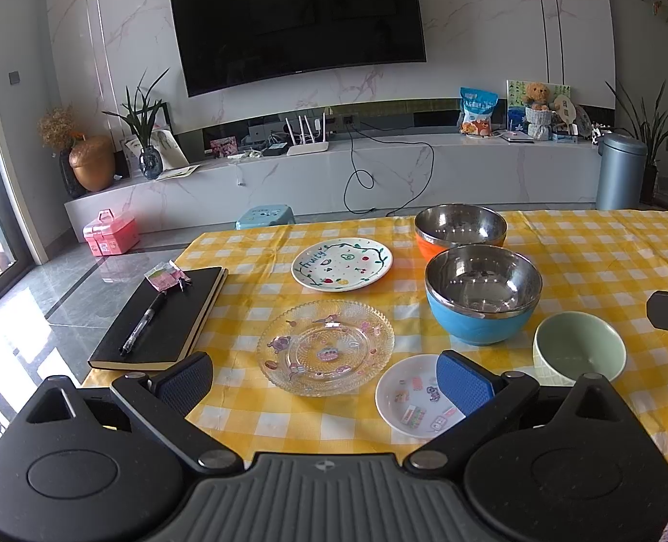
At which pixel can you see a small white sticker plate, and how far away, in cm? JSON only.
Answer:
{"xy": [412, 396], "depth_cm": 31.1}

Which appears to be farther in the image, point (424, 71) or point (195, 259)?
point (424, 71)

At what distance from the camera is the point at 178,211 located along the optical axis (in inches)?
69.03

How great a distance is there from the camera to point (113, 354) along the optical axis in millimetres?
369

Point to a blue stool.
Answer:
(265, 217)

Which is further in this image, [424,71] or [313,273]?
[424,71]

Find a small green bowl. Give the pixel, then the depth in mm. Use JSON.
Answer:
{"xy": [579, 347], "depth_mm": 292}

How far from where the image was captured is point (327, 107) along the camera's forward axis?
166.1cm

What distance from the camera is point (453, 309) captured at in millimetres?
314

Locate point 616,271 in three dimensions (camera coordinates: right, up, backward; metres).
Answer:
(0.419, -0.001, -0.414)

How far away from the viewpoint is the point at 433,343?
0.37 m

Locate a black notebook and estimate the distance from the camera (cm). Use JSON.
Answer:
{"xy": [161, 318], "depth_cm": 42.3}

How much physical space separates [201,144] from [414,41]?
1.25 m

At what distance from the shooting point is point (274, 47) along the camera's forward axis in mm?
1432

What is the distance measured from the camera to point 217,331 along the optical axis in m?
0.43

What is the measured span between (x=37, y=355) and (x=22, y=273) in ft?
3.63

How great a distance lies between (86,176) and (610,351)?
2.33m

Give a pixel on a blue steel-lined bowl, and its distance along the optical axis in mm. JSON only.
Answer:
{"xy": [483, 294], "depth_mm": 361}

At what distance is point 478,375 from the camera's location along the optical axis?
10.8cm

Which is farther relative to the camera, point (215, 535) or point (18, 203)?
point (18, 203)

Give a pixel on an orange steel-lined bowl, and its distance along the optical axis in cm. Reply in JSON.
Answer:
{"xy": [460, 228], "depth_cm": 47.9}

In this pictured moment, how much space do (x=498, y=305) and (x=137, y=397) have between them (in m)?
0.35

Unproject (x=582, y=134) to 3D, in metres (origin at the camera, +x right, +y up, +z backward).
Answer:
(1.286, 0.699, -1.434)
